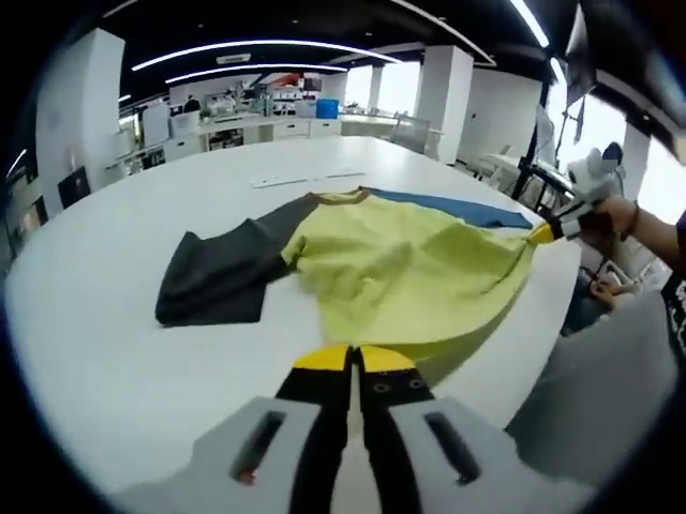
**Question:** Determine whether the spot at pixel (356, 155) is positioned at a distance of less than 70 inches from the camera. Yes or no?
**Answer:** Yes.

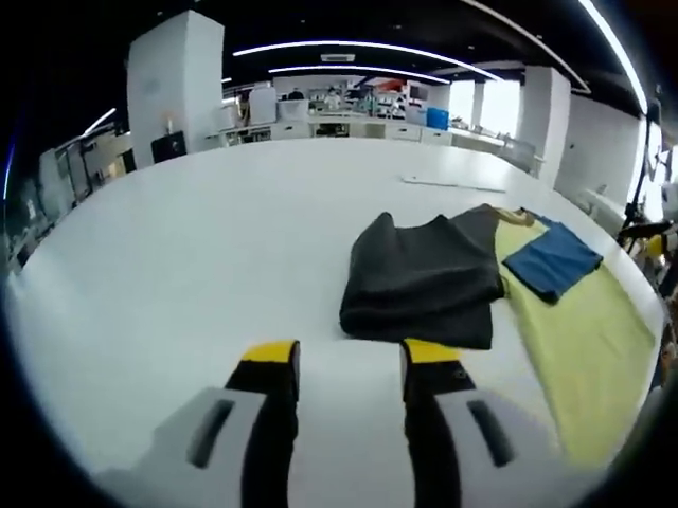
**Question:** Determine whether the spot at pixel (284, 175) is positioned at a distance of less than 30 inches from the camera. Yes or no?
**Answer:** Yes.

